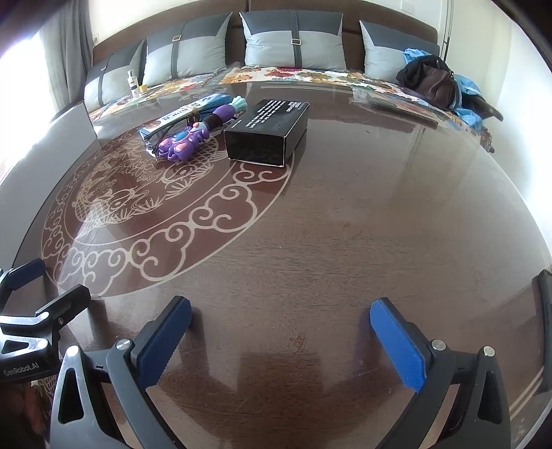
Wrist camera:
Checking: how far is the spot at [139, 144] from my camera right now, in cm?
Maybe 23.8 cm.
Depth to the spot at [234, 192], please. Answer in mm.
About 169 mm.
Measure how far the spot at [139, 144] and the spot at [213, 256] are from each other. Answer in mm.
The distance is about 241 mm.
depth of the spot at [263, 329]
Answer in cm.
Around 10.7 cm.
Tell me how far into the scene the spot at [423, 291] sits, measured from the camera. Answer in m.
The camera is 0.116 m from the spot at [423, 291].
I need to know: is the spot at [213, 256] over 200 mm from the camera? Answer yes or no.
No.
